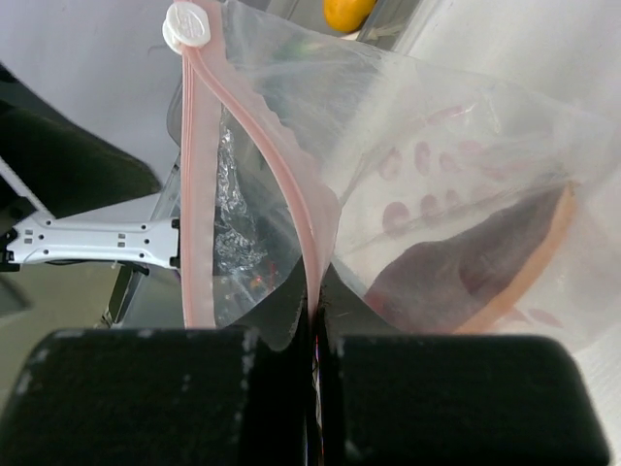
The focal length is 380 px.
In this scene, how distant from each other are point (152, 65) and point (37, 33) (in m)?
0.163

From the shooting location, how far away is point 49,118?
0.167 metres

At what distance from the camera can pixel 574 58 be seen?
0.364 meters

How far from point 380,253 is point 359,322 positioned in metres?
0.297

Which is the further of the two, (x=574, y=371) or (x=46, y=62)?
(x=46, y=62)

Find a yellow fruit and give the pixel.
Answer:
(347, 12)

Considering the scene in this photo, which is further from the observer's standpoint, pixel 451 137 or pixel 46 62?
pixel 46 62

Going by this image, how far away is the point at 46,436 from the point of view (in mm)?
29

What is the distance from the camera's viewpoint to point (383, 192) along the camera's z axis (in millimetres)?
378

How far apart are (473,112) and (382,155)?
0.334 ft

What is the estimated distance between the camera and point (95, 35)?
0.579m

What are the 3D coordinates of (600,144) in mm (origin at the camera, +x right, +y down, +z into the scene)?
(263, -73, 334)

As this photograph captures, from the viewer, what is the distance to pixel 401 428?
2.8 cm

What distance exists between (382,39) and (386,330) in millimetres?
492

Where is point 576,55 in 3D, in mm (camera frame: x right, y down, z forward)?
(262, -165, 363)

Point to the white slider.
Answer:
(186, 24)

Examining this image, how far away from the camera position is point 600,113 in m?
0.346

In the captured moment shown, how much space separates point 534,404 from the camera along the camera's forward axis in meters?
0.029
